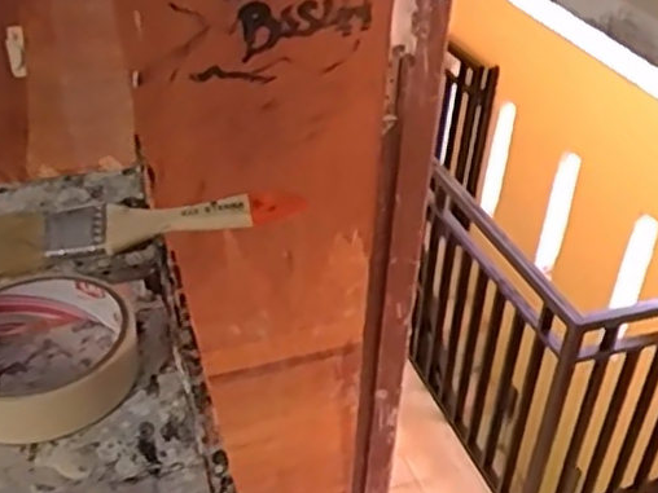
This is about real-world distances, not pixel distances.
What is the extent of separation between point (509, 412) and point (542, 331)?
46.8cm

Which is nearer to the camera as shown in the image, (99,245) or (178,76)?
(99,245)

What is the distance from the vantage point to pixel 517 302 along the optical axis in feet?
7.459

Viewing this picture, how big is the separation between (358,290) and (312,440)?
33.7 centimetres

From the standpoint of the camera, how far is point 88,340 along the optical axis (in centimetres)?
39.6

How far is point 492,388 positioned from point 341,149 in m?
1.664

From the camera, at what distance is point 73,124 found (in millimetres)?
1018

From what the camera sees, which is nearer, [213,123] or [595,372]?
[213,123]

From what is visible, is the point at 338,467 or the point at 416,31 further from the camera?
the point at 338,467

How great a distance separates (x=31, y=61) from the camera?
956 mm

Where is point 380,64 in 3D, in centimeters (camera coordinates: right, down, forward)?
(7.0, -25.2, 113.3)

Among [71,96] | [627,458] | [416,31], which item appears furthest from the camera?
[627,458]

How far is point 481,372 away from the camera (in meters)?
2.756

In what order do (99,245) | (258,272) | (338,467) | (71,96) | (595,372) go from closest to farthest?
(99,245), (71,96), (258,272), (338,467), (595,372)

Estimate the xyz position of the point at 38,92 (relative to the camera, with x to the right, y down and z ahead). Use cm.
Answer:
(-34.6, -18.3, 97.8)

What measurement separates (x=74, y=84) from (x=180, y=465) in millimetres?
756

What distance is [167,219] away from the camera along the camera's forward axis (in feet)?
1.461

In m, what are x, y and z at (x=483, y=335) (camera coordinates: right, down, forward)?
(0.514, 0.297, 2.728)

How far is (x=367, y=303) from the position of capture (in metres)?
1.404

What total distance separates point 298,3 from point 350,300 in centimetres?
53.0

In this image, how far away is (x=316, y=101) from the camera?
1129 mm

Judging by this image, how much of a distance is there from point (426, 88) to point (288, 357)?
1.660 ft

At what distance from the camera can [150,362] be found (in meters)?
0.380
